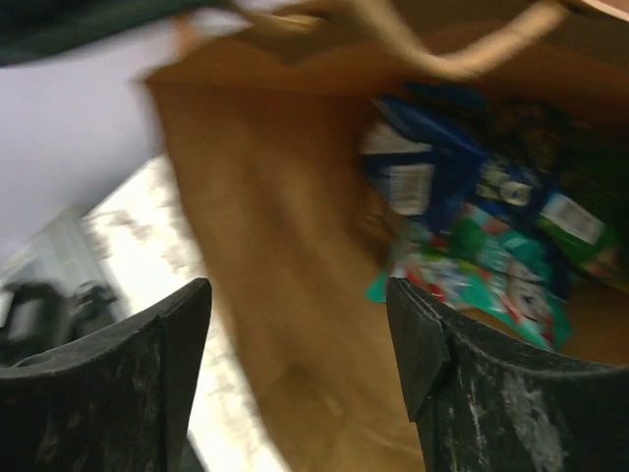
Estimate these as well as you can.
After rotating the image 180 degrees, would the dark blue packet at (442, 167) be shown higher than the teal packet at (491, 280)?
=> No.
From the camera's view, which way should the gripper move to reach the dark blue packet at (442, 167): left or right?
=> Right.
